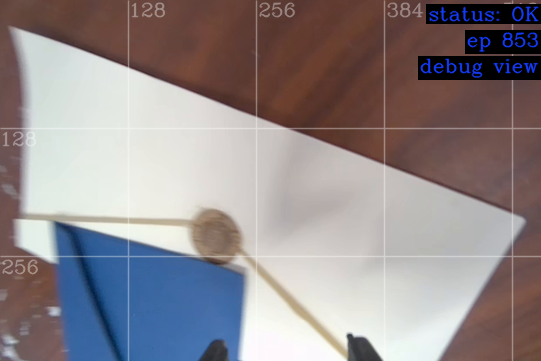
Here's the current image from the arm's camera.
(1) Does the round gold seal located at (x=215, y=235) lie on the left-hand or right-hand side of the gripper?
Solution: Left
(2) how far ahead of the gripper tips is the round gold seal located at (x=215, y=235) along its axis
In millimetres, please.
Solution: Approx. 55 millimeters
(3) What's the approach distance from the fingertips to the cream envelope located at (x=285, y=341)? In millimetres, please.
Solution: Approx. 32 millimeters
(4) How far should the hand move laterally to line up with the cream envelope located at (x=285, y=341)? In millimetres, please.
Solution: Right: 5 millimeters
